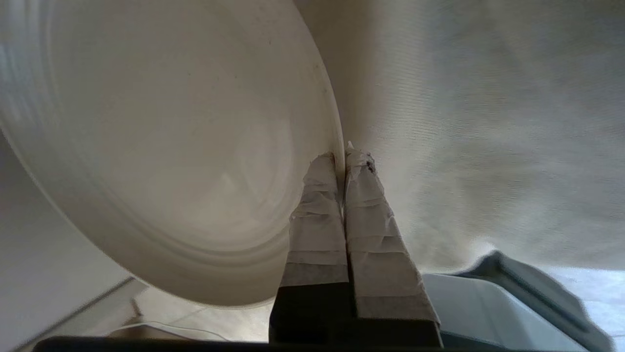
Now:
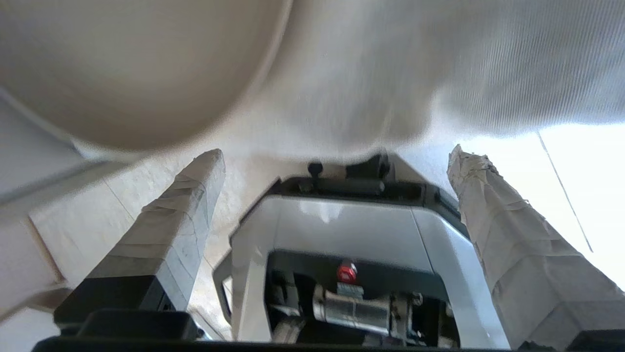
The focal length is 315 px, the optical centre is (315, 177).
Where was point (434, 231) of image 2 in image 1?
[499, 303]
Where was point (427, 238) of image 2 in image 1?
[491, 310]
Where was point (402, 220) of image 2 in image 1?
[462, 290]
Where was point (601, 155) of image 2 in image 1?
out of view
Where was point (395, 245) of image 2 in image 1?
[456, 314]
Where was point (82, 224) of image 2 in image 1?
hidden
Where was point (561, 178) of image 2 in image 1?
out of view
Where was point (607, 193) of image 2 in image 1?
out of view
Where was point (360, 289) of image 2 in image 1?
out of view
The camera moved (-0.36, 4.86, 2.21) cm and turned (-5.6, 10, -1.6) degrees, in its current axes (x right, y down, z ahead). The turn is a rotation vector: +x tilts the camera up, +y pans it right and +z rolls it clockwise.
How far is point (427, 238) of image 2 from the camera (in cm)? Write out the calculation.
Same point in image 1: (491, 310)
Lens distortion: small
With the camera's turn undone = (491, 310) rotated by (5.6, -10, 1.6) degrees = (417, 270)
Shift in y = 270 - 238 = 32 px
Pixels from centre = 270 - 177 = 93 px
Depth = (focal length · move down - pixels from centre · move ahead) / shift = (315 · 4.86 - 93 · 2.21) / 32 = (1530.9 - 205.53) / 32 = 1325.37 / 32 = 41.4 cm
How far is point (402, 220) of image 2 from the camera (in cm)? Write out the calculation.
Same point in image 1: (462, 290)
Lens distortion: small
With the camera's turn undone = (462, 290) rotated by (5.6, -10, 1.6) degrees = (394, 254)
Shift in y = 254 - 220 = 34 px
Pixels from centre = 254 - 177 = 77 px
Depth = (focal length · move down - pixels from centre · move ahead) / shift = (315 · 4.86 - 77 · 2.21) / 34 = (1530.9 - 170.17) / 34 = 1360.73 / 34 = 40.0 cm
